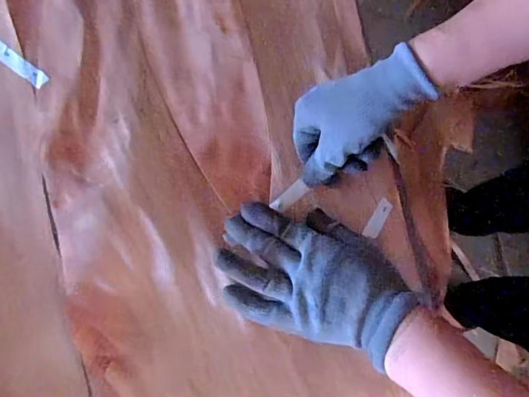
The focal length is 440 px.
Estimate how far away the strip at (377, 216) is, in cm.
41.5
